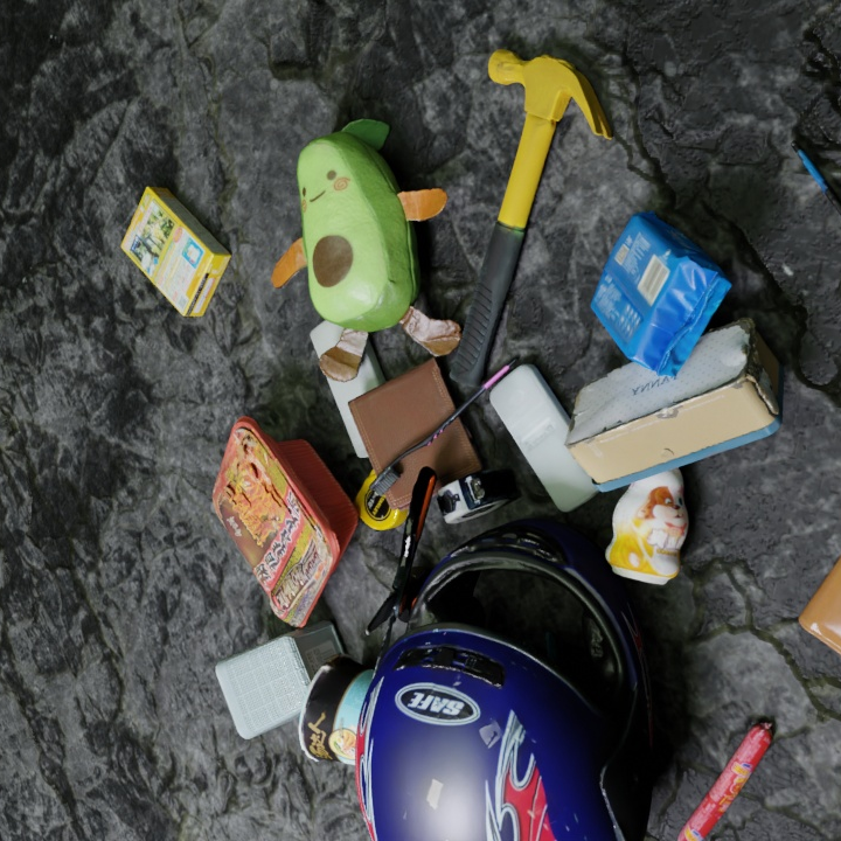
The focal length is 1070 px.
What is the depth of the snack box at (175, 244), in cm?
123.2
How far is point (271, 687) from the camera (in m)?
1.099
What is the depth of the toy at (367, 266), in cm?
103.7
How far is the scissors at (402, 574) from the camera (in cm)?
97.2
